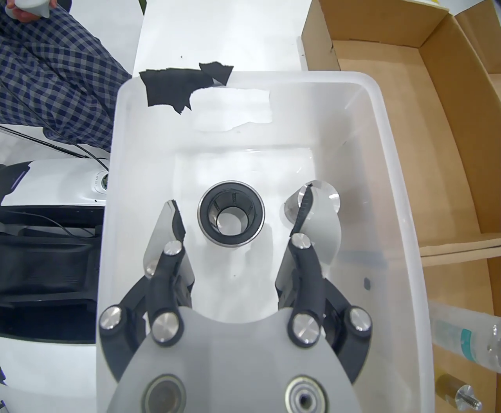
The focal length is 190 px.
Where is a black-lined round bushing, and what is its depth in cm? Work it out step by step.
Location: (228, 194)
Opposite edges: (197, 213), (264, 213)
Size in the image = 264 - 197 = 67 px
Real size ≈ 5.0 cm
Depth = focal length · real size / size in the image = 190 · 5.0 / 67 = 14.2 cm
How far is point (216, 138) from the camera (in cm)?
20.7
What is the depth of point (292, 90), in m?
0.145
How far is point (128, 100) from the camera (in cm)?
13.2
